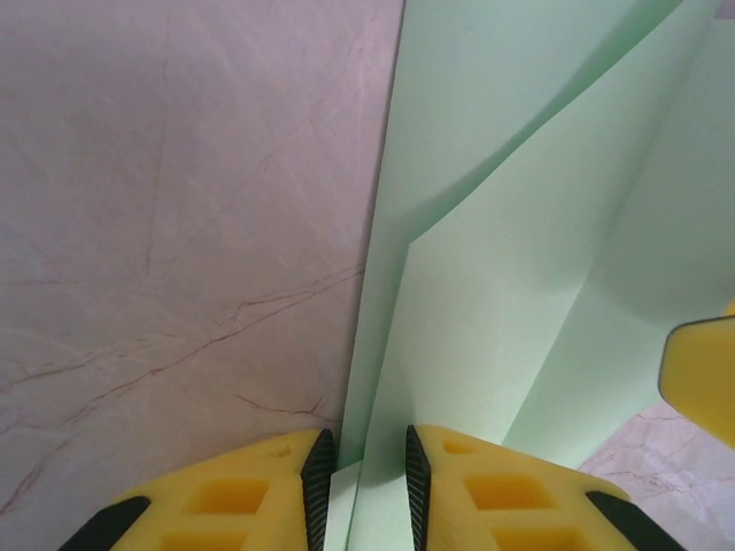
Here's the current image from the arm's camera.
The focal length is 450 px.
- the point at (547, 93) distance to camera: 4 inches
- line length the point at (168, 439) to the point at (97, 301): 1 inch
- the point at (254, 429) distance from viewpoint: 3 inches
- the point at (207, 459) range from camera: 3 inches
- the point at (168, 439) range from camera: 3 inches
